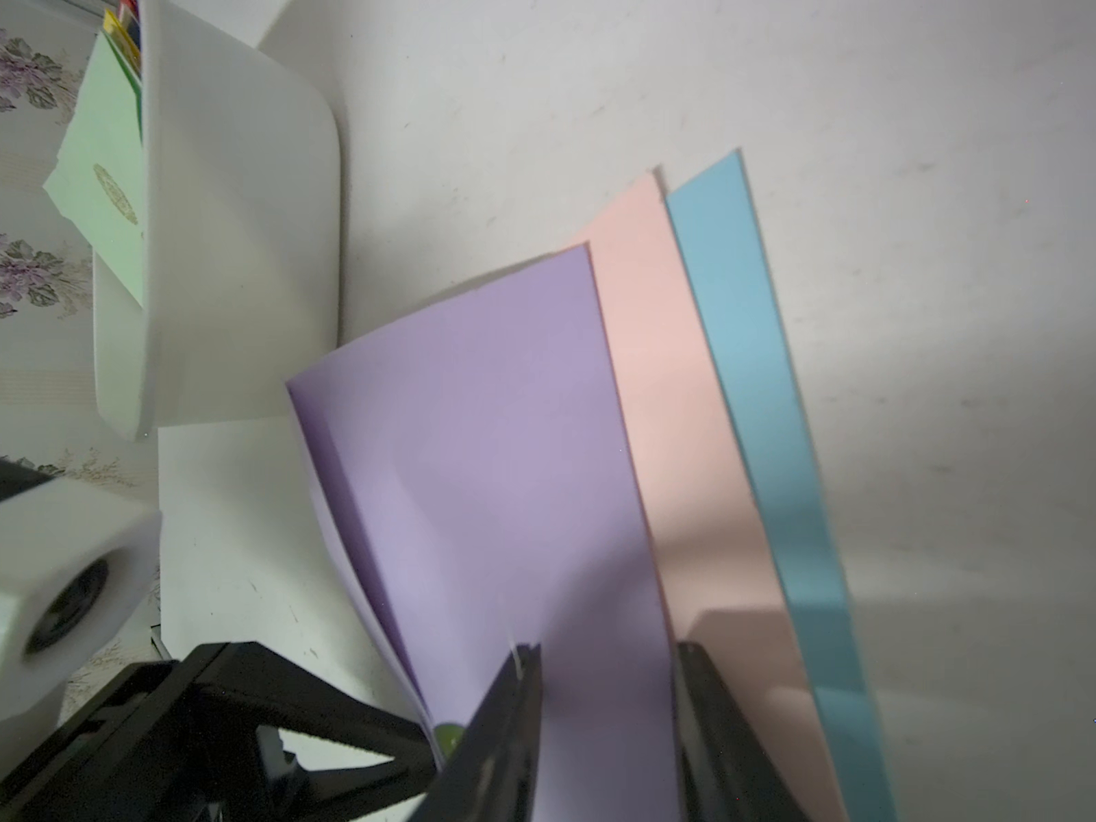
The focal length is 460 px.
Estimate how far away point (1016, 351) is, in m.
0.06
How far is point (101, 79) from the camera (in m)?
0.17
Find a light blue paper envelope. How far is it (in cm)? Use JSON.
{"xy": [740, 357], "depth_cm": 8.9}
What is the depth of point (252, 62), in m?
0.17
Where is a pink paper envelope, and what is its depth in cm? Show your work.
Position in the image: (647, 357)
Endpoints: (648, 526), (752, 495)
Size in pixels = √((752 - 648)² + (526 - 495)²) = 109 px
Physical size ≈ 2.4 cm
Depth = focal length · physical size / size in pixels = 460 · 2.4 / 109 = 10.1 cm
